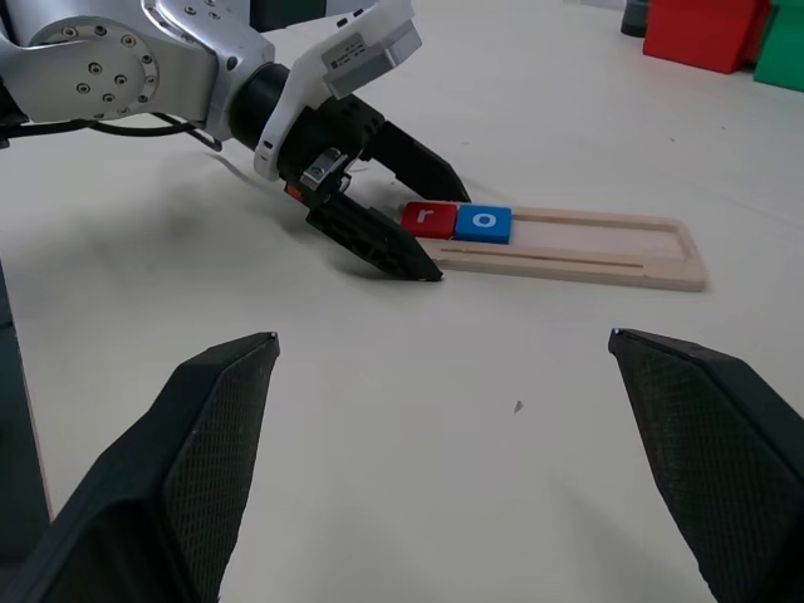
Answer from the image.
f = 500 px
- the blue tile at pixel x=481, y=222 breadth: 3.0 cm
